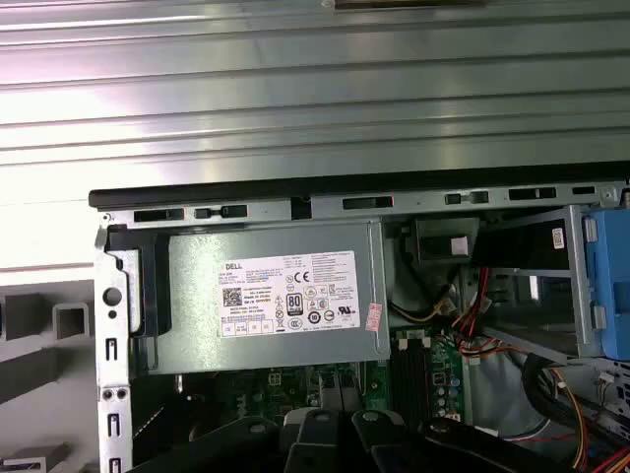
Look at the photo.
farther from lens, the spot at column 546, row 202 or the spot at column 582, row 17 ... the spot at column 582, row 17
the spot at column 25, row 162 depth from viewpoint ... 0.38 meters
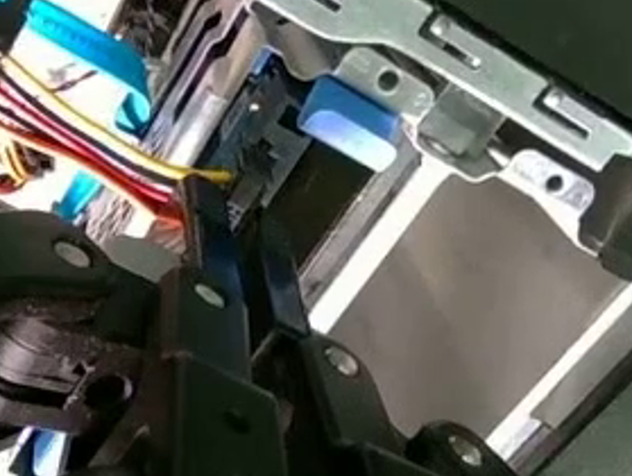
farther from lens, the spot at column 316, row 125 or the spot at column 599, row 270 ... the spot at column 599, row 270
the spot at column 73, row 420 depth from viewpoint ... 0.11 meters
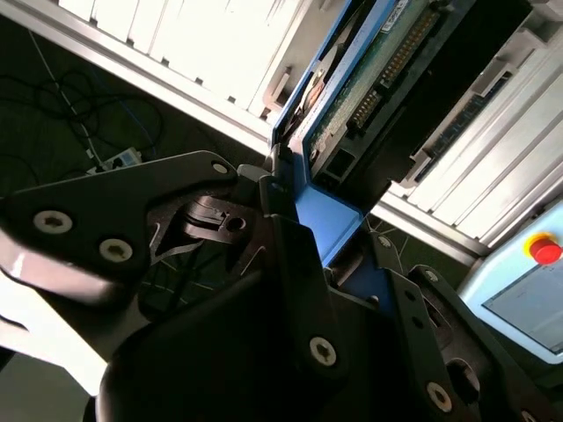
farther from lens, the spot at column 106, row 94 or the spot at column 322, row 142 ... the spot at column 106, row 94
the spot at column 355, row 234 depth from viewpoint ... 0.13 meters
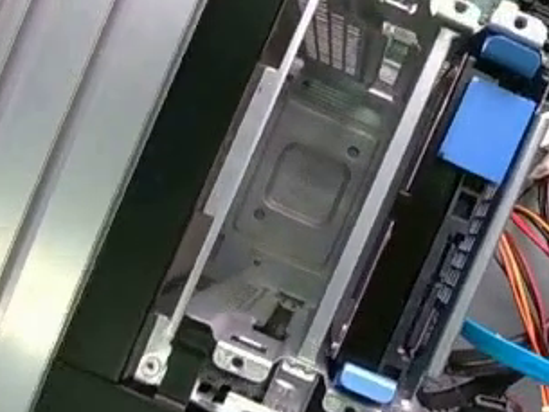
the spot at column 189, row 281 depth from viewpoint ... 0.20 meters
